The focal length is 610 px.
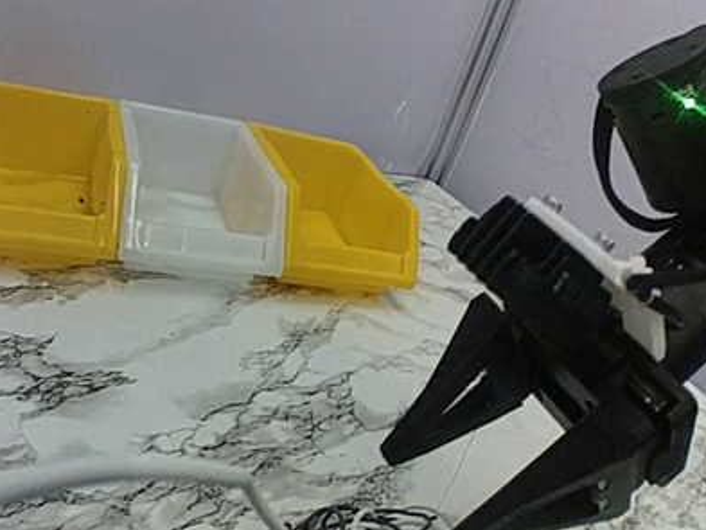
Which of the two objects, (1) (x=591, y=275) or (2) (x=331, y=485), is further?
(2) (x=331, y=485)

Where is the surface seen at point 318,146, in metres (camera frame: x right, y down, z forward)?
(-0.033, -0.115, 0.582)

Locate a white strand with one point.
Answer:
(123, 468)

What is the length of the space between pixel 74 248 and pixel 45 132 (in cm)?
17.0

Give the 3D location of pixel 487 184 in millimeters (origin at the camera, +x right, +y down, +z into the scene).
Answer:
(199, -117, 873)

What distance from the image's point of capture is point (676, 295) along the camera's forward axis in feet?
0.71

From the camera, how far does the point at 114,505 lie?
0.25 meters

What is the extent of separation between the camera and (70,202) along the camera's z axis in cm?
46.4

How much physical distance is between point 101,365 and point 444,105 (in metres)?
0.68

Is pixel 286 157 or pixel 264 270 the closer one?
pixel 264 270

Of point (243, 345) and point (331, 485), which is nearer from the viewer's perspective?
point (331, 485)

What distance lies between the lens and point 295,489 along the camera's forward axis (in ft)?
1.00

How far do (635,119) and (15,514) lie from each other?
1.005 feet

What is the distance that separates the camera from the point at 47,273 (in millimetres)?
378

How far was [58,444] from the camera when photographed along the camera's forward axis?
10.54 inches

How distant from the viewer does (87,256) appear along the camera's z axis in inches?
14.70

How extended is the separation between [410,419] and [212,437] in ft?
0.41

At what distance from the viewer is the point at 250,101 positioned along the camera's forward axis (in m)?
0.68
